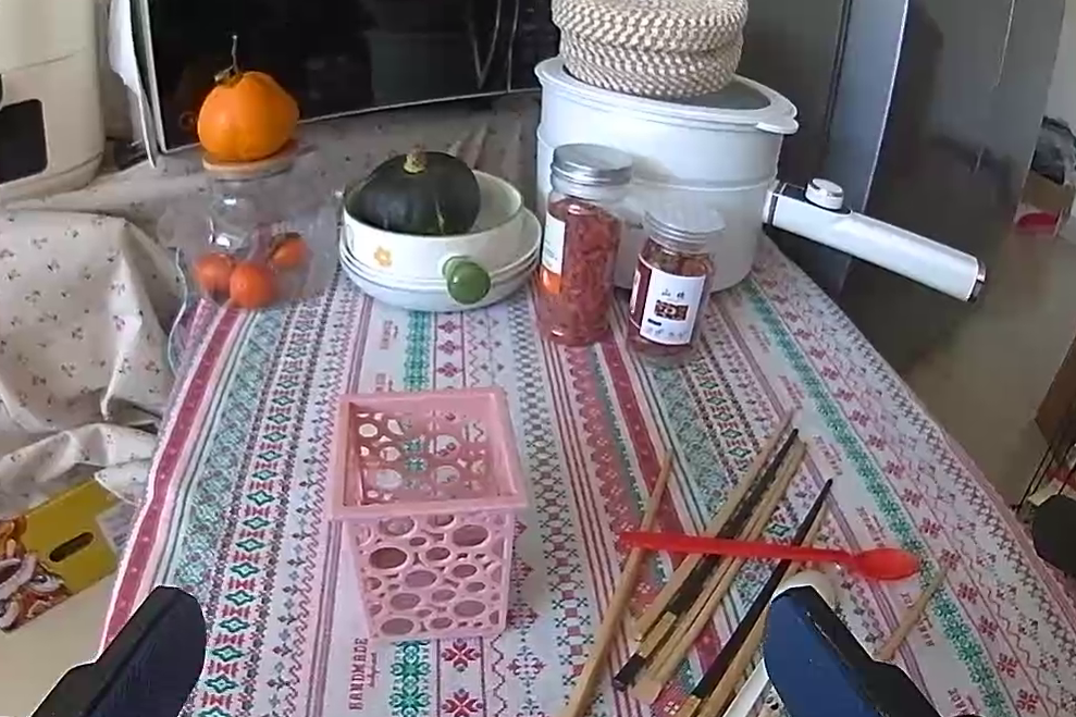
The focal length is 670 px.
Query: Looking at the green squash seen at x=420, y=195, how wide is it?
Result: 10.2 centimetres
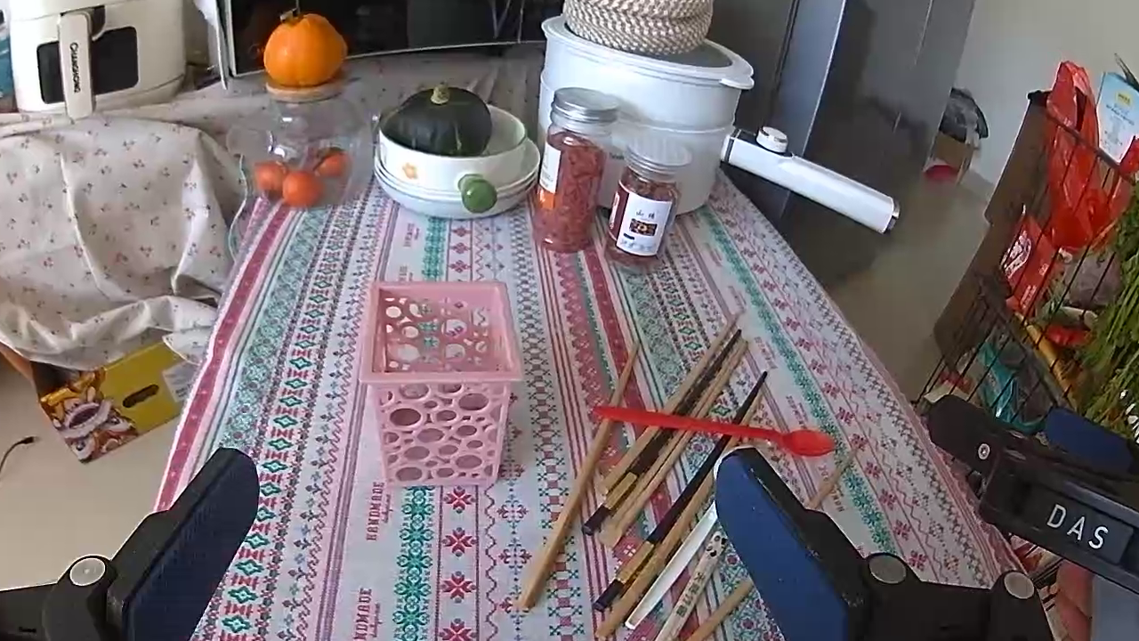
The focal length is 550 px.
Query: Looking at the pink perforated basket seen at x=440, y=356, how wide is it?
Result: 7.2 centimetres
